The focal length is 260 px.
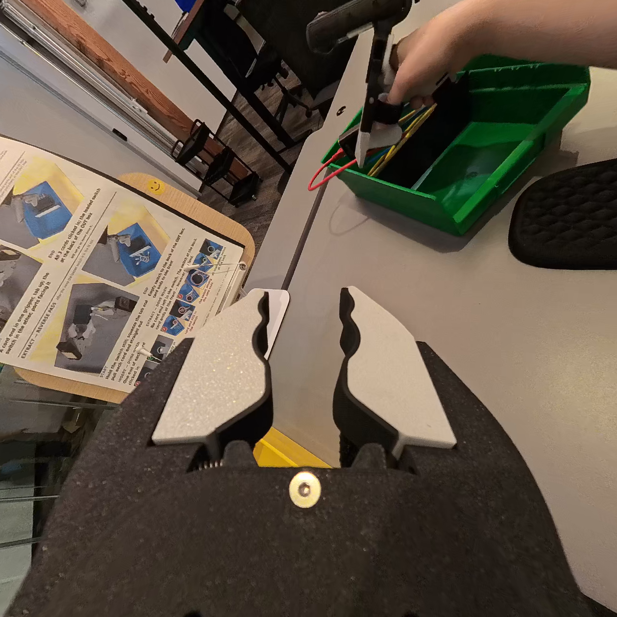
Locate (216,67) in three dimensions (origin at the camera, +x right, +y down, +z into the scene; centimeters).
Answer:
(-158.3, -414.6, 445.0)

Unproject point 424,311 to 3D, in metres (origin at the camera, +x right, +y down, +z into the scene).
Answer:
(0.163, 0.005, 0.364)

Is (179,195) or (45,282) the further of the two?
(179,195)

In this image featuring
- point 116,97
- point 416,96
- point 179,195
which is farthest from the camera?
point 116,97

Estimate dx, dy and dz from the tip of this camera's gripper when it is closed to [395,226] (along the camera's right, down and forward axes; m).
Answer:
(0.154, -0.136, 0.311)

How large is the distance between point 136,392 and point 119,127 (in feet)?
14.760

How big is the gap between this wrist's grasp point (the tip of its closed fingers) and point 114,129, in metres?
4.343

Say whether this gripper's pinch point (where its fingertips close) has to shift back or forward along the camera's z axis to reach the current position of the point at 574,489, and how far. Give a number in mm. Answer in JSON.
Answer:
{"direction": "forward", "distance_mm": 78}

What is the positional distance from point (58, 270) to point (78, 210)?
90 millimetres

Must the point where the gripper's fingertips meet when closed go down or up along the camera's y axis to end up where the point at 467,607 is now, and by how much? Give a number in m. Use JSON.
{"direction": "down", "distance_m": 0.052}

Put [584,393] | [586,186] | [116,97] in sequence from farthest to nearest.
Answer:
[116,97] → [586,186] → [584,393]

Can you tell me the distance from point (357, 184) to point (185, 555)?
0.510 meters

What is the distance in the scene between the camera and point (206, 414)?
6.7 centimetres

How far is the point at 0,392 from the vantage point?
2.899 meters

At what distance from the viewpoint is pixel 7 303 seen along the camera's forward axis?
0.336m

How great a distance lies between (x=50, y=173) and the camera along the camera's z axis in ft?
1.198

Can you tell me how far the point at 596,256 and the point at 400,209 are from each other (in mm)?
247

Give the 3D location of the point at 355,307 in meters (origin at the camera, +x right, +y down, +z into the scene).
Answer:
(0.020, -0.001, 0.111)

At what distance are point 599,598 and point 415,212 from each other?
1.379ft

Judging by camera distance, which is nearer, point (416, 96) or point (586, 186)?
point (586, 186)

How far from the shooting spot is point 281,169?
8.227ft

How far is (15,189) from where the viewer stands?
1.161ft

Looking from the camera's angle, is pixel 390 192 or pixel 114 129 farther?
pixel 114 129

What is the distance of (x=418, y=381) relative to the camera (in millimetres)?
77

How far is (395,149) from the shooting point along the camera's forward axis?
1.314 ft

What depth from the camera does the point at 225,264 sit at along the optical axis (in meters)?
0.442

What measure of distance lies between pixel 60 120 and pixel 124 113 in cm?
96.7
